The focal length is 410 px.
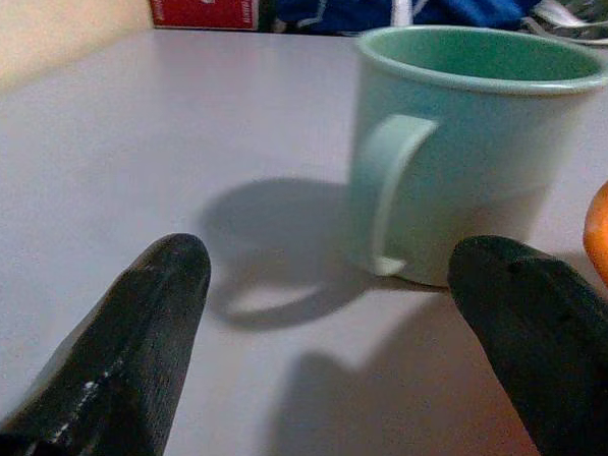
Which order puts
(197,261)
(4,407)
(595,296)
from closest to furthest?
(595,296)
(197,261)
(4,407)

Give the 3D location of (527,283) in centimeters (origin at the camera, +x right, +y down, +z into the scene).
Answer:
(4.0, 1.0, 7.4)

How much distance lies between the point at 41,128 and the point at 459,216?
281mm

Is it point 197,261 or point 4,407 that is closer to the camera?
point 197,261

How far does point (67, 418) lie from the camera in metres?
0.052

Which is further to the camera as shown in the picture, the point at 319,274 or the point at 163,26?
the point at 163,26

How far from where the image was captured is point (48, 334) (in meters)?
0.138

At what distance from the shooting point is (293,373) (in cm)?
12.8

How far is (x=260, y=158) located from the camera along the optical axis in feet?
0.817

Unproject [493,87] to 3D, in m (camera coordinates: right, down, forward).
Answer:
(0.052, -0.039, 0.113)

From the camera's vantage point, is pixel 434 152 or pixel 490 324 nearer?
pixel 490 324

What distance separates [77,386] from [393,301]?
0.118 m

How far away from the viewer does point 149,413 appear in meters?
0.066

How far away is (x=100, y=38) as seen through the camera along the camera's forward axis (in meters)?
0.473

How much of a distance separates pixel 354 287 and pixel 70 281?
111mm

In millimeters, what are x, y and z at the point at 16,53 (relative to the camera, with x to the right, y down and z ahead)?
(-253, -154, 359)

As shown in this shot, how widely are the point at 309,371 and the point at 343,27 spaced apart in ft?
1.784

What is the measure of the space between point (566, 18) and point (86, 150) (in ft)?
2.199

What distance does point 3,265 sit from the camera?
0.542 ft

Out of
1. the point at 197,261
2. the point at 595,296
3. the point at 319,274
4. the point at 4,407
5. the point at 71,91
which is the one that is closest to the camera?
the point at 595,296

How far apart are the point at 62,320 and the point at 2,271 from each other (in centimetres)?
4.3

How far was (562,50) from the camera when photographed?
0.517 feet

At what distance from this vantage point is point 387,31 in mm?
166
